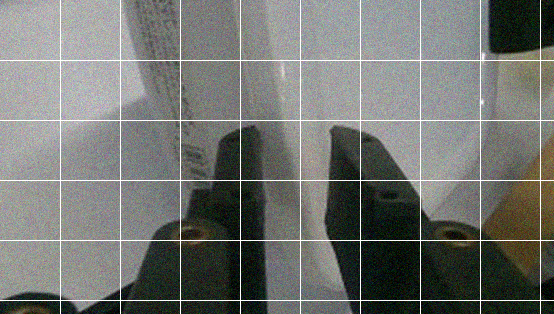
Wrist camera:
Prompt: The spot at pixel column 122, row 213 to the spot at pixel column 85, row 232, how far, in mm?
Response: 14 mm

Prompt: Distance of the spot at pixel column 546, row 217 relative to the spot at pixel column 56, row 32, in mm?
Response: 272 mm

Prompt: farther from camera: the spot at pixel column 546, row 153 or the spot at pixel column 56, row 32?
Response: the spot at pixel column 546, row 153

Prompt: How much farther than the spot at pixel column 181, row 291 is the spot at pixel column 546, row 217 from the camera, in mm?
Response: 210 mm

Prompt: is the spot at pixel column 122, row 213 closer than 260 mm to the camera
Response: yes

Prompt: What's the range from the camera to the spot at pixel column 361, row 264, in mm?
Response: 81 mm

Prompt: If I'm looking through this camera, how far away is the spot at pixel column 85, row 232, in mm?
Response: 148 mm

